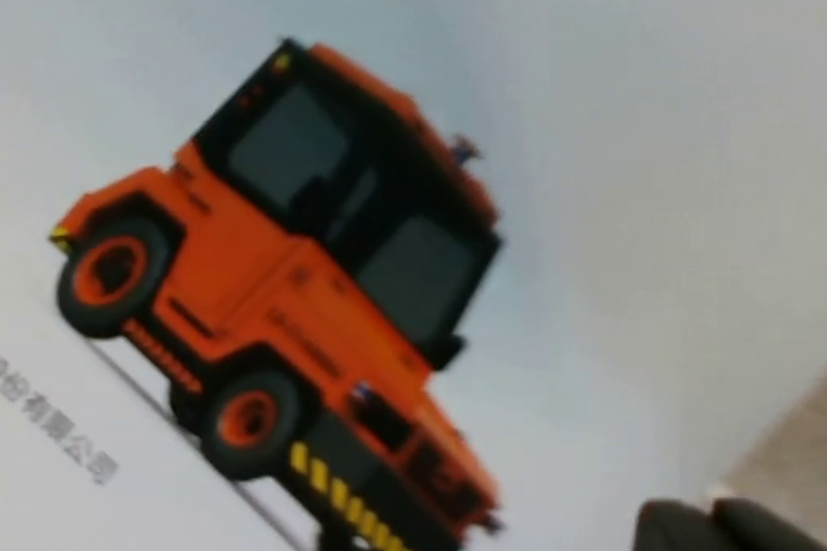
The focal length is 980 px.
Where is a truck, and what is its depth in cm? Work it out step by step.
Location: (296, 267)
Endpoints: (202, 451), (473, 177)
Span in pixels = √((473 - 202)² + (451 - 177)²) = 385 px
Real span ≈ 6.7 cm
Distance from the camera = focal length · real span / span in pixels = 980 · 6.7 / 385 = 17.1 cm
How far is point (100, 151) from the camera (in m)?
0.172
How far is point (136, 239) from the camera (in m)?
0.171
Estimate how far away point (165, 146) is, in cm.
17.1
